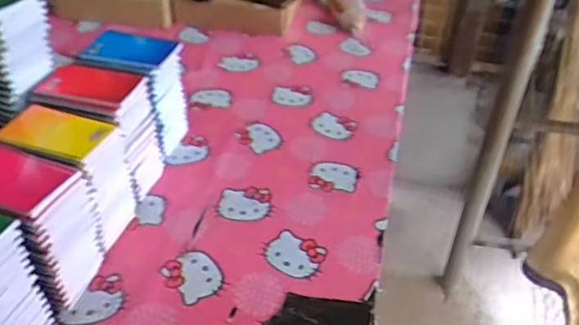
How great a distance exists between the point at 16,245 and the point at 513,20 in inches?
96.71

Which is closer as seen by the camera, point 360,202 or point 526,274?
point 360,202

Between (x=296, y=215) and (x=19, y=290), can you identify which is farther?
(x=296, y=215)

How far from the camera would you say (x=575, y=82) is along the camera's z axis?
7.314 feet

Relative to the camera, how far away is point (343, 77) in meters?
1.240

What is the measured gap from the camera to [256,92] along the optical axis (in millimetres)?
1129

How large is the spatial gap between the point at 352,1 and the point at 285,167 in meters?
0.781

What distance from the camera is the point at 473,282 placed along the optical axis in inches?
76.86

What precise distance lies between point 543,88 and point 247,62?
5.515 ft

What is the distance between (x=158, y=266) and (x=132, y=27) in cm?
76.1

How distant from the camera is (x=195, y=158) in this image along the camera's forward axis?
94.8cm

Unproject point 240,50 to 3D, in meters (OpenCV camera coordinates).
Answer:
(-0.115, -0.260, 1.285)

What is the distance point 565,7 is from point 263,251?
1814 mm

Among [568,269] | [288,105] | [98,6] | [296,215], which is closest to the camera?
[296,215]

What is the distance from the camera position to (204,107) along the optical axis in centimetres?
107.7

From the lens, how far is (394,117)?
1066 millimetres

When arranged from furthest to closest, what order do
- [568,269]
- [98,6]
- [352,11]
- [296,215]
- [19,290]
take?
[568,269] → [352,11] → [98,6] → [296,215] → [19,290]

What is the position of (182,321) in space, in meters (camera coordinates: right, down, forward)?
(-0.132, 0.197, 0.688)

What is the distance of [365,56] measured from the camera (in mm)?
1352

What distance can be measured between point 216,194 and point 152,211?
0.102 metres

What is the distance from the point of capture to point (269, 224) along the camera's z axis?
0.827m

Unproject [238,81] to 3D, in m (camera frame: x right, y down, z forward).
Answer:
(-0.107, -0.171, 1.166)

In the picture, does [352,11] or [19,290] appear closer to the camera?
[19,290]
